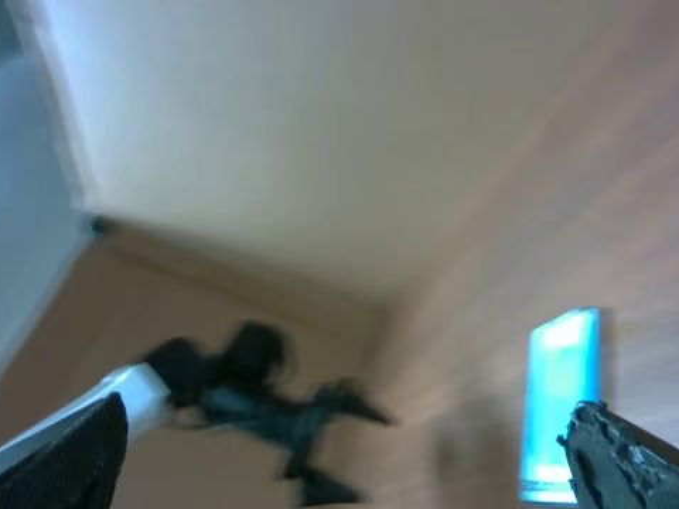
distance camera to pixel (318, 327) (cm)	114.8
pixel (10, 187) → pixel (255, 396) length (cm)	293.0
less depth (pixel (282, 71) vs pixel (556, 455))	pixel (556, 455)
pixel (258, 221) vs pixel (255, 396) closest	pixel (255, 396)
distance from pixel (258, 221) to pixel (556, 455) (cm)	79.7
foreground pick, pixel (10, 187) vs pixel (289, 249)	pixel (289, 249)
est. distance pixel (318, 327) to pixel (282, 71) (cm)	65.1
